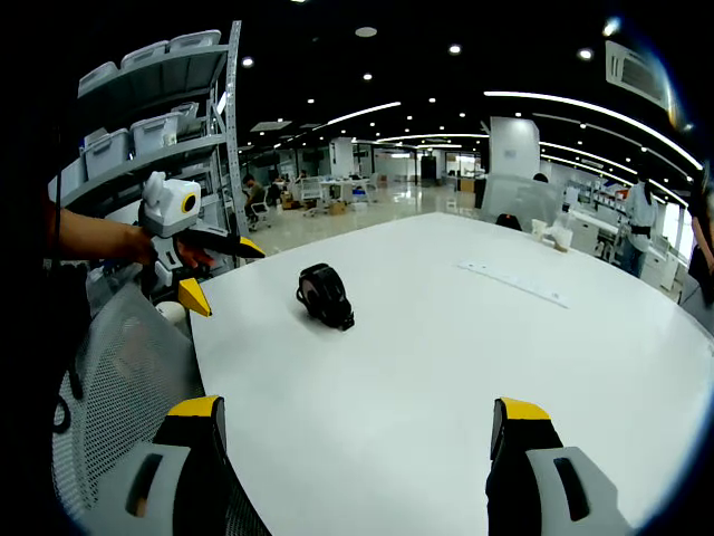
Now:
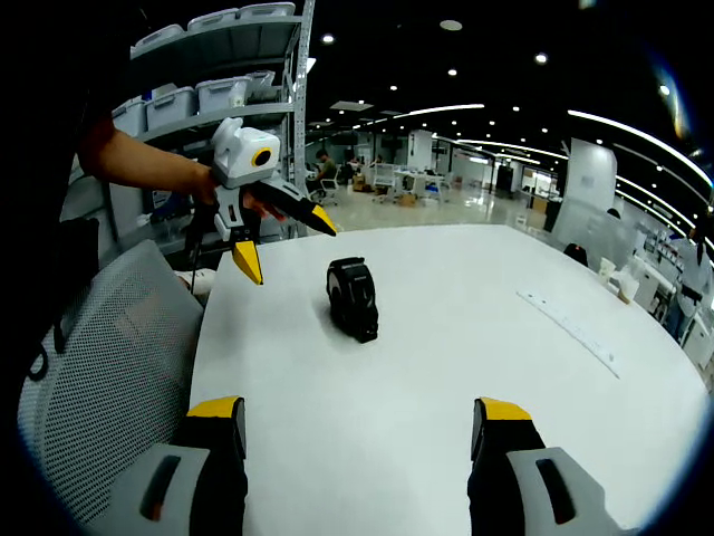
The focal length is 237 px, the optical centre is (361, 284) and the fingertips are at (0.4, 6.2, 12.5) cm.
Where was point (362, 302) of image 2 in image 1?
[336, 297]
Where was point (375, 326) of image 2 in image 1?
[351, 315]
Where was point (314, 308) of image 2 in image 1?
[292, 314]
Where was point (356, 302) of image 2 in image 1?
[332, 298]
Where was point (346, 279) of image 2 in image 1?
[320, 282]
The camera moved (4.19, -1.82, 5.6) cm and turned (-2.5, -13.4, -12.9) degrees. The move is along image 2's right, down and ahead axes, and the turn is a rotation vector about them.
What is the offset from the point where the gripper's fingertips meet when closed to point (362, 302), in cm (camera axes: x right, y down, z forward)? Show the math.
Match in image 1: (336, 297)
Lens distortion: small
Without the rotation = (336, 297) rotated by (2.5, 13.4, 12.9) degrees = (390, 287)
Disparity in x = 390 − 362 = 28 px
Pixels from centre = 390 − 361 = 29 px
Depth = (focal length × move right − pixels from centre × move ahead) ÷ disparity = (237 × 4.19 − 29 × 5.6) ÷ 28 = (993.03 − 162.4) ÷ 28 = 830.63 ÷ 28 = 29.7 cm
Right of the camera = (x − centre x) × depth ÷ focal length = (362 − 361) × 29.7 ÷ 237 = 0.1 cm
Down from the camera = (y − centre y) × depth ÷ focal length = (302 − 284) × 29.7 ÷ 237 = 2.3 cm
Offset = (right, down, depth) − fingertips = (0.1, 2.3, 29.7) − (0.4, 6.2, 12.5) = (-0.3, -3.9, 17.2) cm
Between the fingers? no
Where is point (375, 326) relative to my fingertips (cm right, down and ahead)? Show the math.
Match in image 1: (351, 315)
Lens distortion: small
Without the rotation = (351, 315) rotated by (2.5, 13.4, 12.9) degrees = (401, 308)
Disparity in x = 401 − 375 = 26 px
Pixels from centre = 401 − 361 = 40 px
Depth = (focal length × move right − pixels from centre × move ahead) ÷ disparity = (237 × 4.19 − 40 × 5.6) ÷ 26 = (993.03 − 224) ÷ 26 = 769.03 ÷ 26 = 29.6 cm
Right of the camera = (x − centre x) × depth ÷ focal length = (375 − 361) × 29.6 ÷ 237 = 1.7 cm
Down from the camera = (y − centre y) × depth ÷ focal length = (326 − 284) × 29.6 ÷ 237 = 5.2 cm
Offset = (right, down, depth) − fingertips = (1.7, 5.2, 29.6) − (0.4, 6.2, 12.5) = (1.3, -1.0, 17.1) cm
Between the fingers? no
